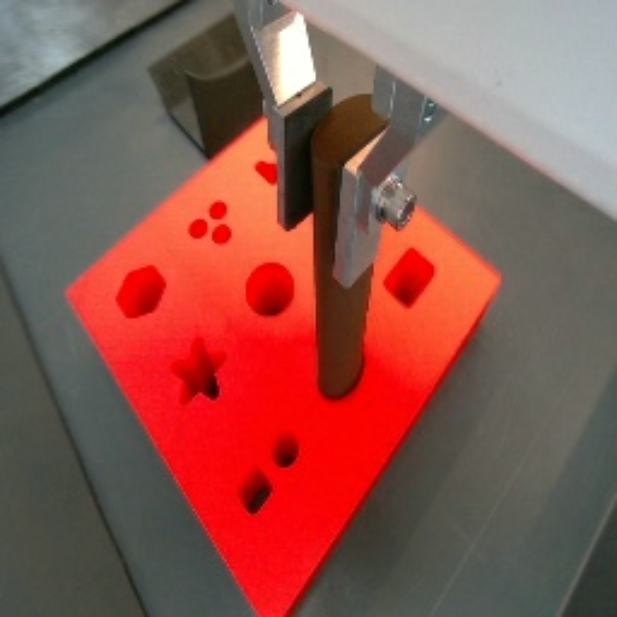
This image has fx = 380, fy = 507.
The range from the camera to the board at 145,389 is 24.5 centimeters.
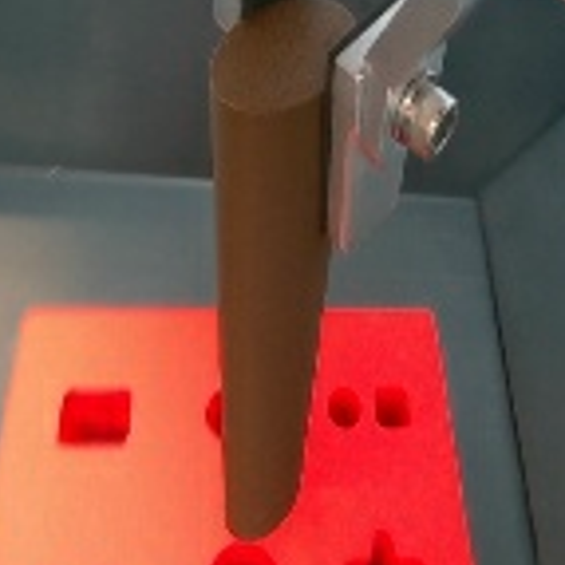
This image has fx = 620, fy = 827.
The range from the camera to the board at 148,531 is 28.8 centimeters.
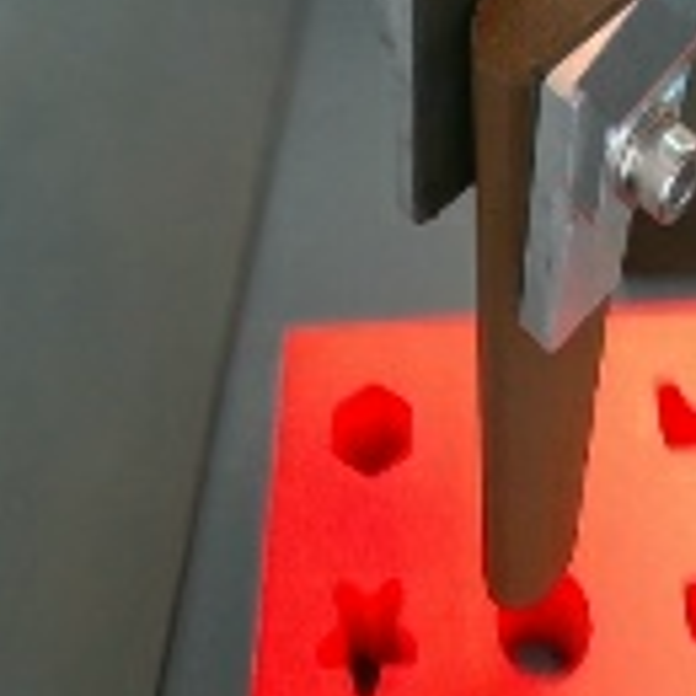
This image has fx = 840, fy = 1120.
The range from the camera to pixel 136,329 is 41.1 centimeters.
